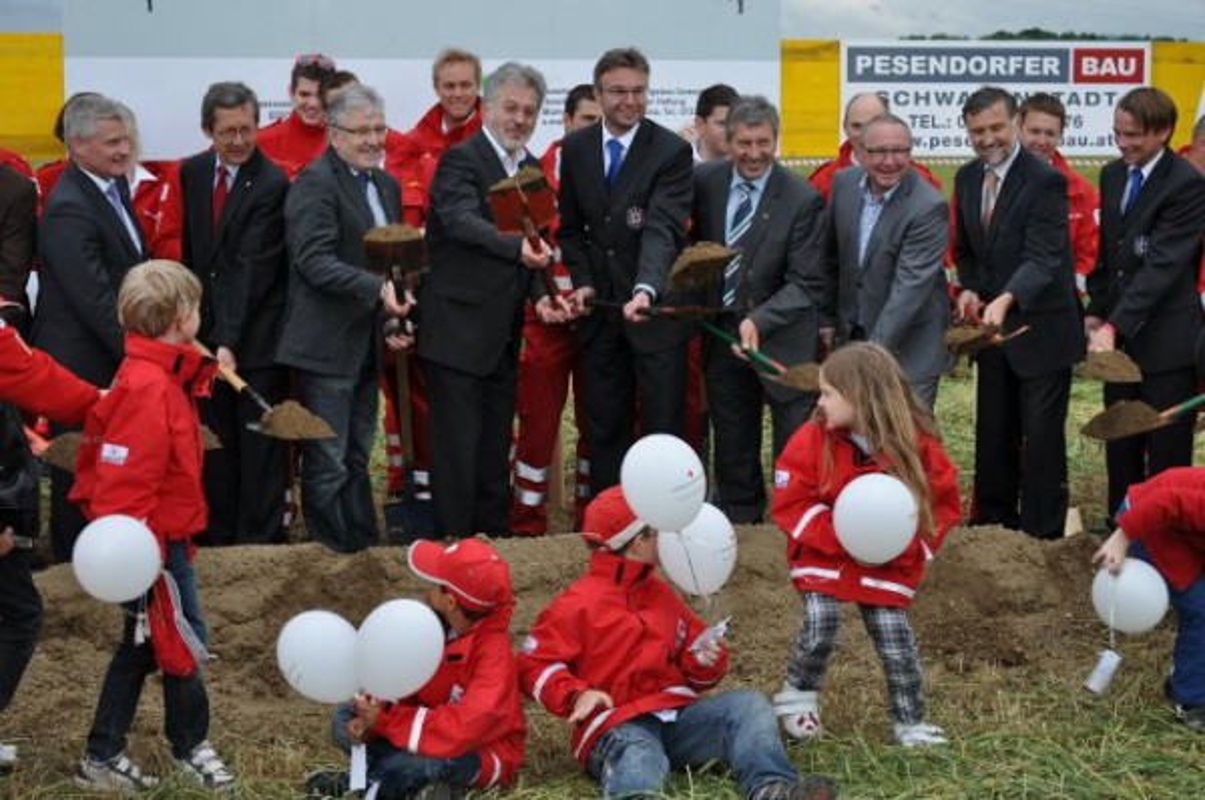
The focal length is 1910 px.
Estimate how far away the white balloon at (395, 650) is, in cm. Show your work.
Opposite edges: (399, 598), (399, 700)
Physical size ≈ 27.1 cm
Apparent size = 700 - 598 = 102 px
Depth = focal length · physical size / apparent size = 1910 · 27.1 / 102 = 507.5 cm
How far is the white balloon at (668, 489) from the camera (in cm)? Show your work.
Opposite edges: (662, 433), (662, 532)
Physical size ≈ 28.3 cm
Apparent size = 532 - 433 = 99 px
Depth = focal length · physical size / apparent size = 1910 · 28.3 / 99 = 546.0 cm
